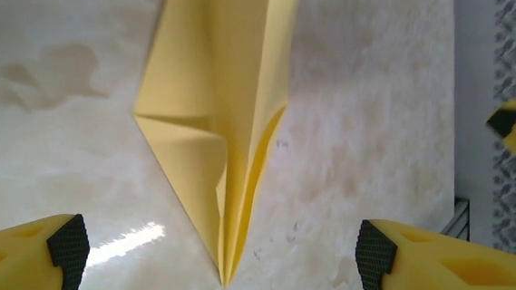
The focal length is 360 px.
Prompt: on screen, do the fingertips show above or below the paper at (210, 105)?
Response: below

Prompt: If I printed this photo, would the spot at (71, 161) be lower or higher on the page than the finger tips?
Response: higher

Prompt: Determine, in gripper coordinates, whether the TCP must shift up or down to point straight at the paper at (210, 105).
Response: down

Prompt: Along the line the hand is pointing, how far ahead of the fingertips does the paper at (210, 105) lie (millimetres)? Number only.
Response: 122

